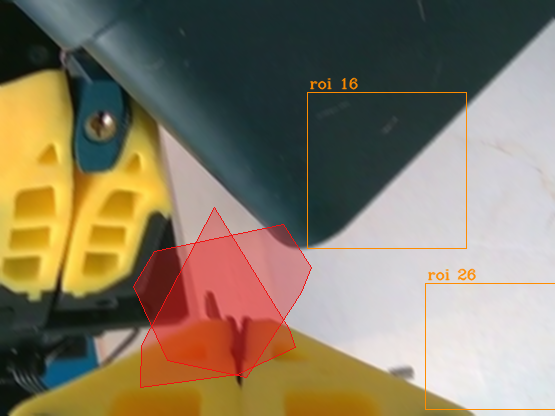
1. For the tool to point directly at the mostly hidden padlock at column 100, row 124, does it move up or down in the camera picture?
up
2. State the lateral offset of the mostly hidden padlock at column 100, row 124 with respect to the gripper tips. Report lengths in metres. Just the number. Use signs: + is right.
-0.03
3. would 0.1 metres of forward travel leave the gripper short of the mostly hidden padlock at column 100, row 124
no
